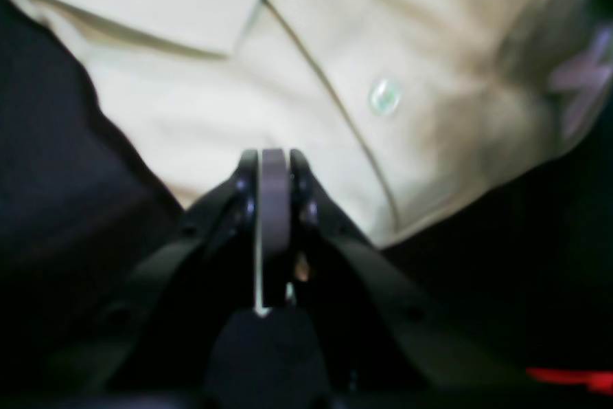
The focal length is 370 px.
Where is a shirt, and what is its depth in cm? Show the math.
Pixel: (410, 58)
Edge pixels: (97, 93), (606, 93)
Apparent size = 606 - 97 = 509 px
Actual size ~ 24.9 cm
Distance from the camera = focal length * actual size / apparent size = 370 * 24.9 / 509 = 18.1 cm
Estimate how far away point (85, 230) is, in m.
0.192
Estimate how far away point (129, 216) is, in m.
0.190
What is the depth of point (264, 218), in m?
0.100
